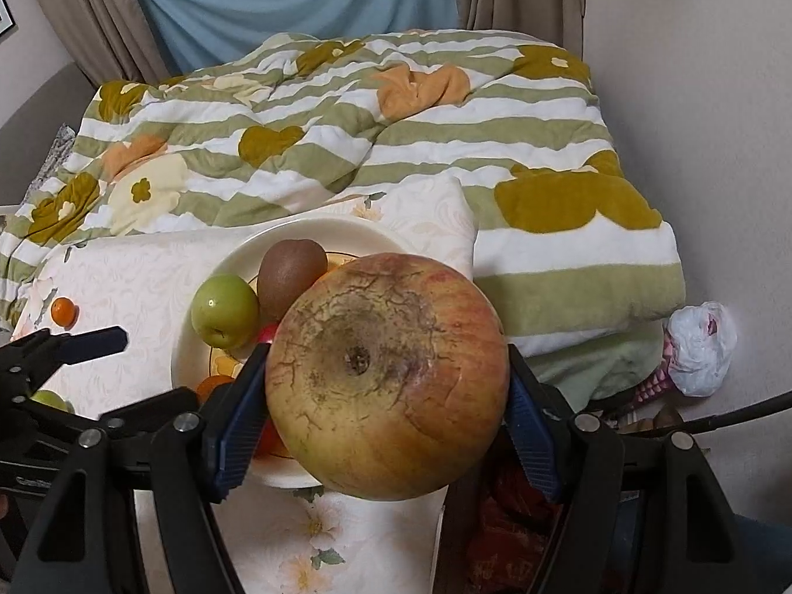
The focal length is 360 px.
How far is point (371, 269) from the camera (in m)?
0.097
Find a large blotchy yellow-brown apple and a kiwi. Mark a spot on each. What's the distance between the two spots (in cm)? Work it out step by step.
Large blotchy yellow-brown apple: at (388, 364), depth ~ 7.9 cm
Kiwi: at (294, 263), depth ~ 24.3 cm
Difference across the image ~ 6.6 cm
Depth difference = 24.3 - 7.9 = 16.4 cm
Straight-line distance = sqrt(difference across the image**2 + depth difference**2) = sqrt(6.6**2 + 16.4**2) = 17.7 cm
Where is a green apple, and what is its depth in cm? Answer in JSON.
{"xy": [225, 306], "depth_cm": 22.4}
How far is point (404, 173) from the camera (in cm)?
61.4
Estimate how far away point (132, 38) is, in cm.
103.5
